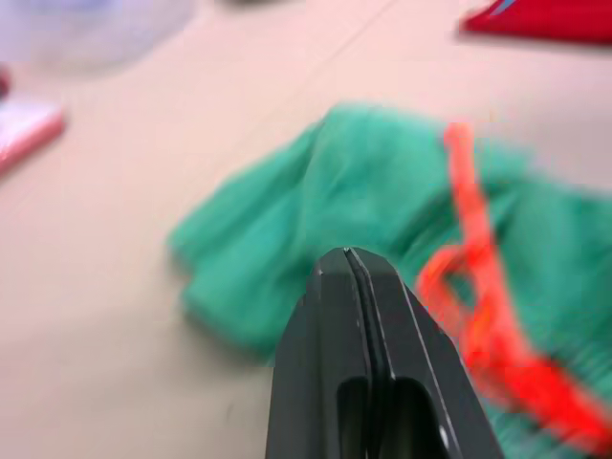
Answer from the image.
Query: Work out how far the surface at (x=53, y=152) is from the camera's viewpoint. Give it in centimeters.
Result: 31.9 cm
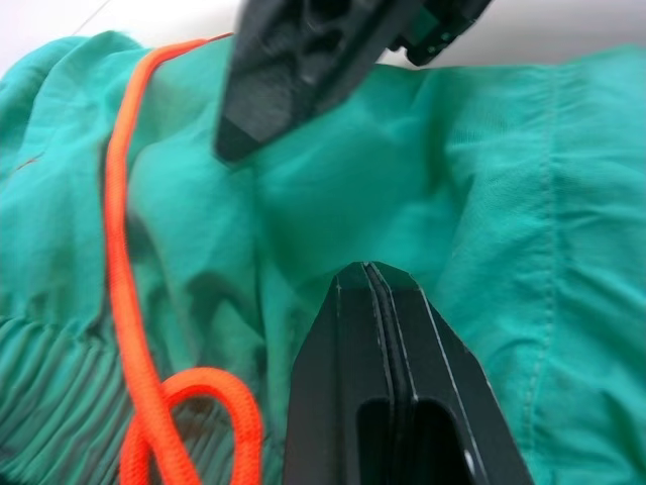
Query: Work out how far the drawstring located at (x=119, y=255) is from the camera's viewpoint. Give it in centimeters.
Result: 9.3 cm
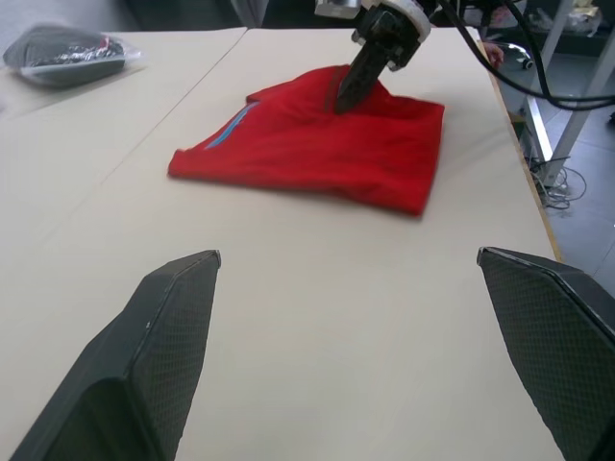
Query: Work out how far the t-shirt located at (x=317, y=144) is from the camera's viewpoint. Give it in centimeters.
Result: 35.6 cm
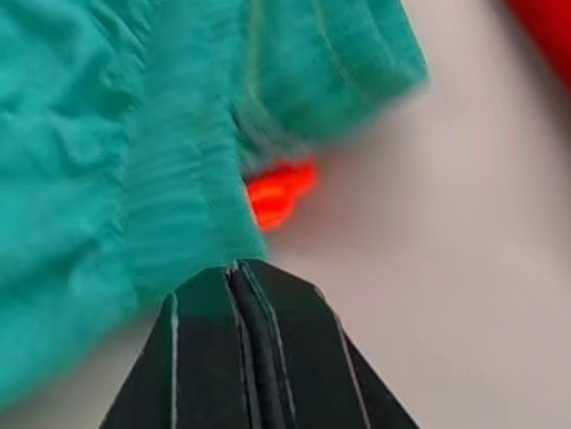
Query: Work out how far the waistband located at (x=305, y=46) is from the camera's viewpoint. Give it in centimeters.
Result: 15.2 cm
